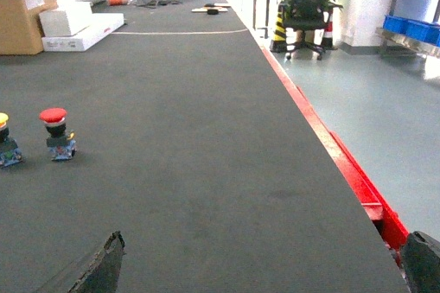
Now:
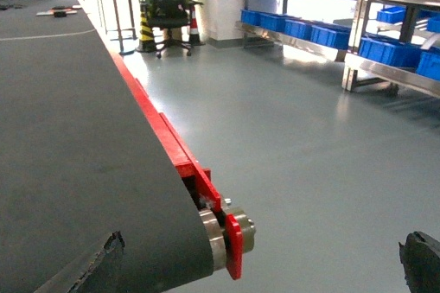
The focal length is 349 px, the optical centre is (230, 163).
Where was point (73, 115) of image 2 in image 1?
[238, 121]
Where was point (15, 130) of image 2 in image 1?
[185, 129]
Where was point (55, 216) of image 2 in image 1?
[236, 242]
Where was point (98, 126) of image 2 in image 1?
[265, 138]
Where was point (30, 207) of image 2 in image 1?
[209, 224]
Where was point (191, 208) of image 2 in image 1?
[392, 268]
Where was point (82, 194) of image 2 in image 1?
[261, 220]
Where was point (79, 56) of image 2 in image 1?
[235, 56]
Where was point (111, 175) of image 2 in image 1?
[289, 201]
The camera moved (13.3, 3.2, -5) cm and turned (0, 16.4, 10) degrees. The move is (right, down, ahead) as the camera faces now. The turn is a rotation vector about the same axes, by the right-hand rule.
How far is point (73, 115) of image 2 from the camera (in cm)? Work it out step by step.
In image 1: (238, 121)
Lens distortion: small
With the camera's turn undone = (238, 121) rotated by (0, -16.4, -10) degrees = (129, 128)
Parallax in x = 129 - 73 = 56 px
Pixels from centre = 129 - 230 = -101 px
Depth = (focal length * move right - pixels from centre * move ahead) / parallax = (349 * 13.3 - (-101) * (-5)) / 56 = (4641.7 - 505) / 56 = 4136.7 / 56 = 73.9 cm
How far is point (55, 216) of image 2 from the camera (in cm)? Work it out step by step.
In image 1: (236, 242)
Lens distortion: small
With the camera's turn undone = (236, 242) rotated by (0, -16.4, -10) degrees = (149, 251)
Parallax in x = 149 - 55 = 94 px
Pixels from centre = 149 - 230 = -81 px
Depth = (focal length * move right - pixels from centre * move ahead) / parallax = (349 * 13.3 - (-81) * (-5)) / 94 = (4641.7 - 405) / 94 = 4236.7 / 94 = 45.1 cm
